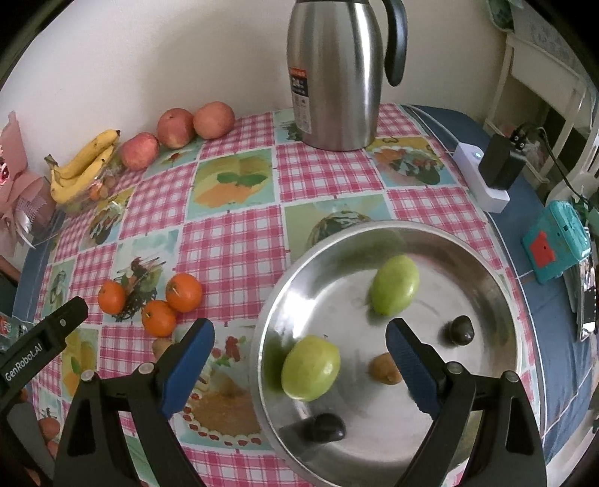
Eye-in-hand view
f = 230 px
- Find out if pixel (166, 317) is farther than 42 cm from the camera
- nope
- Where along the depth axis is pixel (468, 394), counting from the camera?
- approximately 5.0 cm
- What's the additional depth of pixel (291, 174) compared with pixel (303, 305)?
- approximately 8.5 cm
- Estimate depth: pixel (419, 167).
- approximately 26.6 cm
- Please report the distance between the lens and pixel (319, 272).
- approximately 19.1 cm
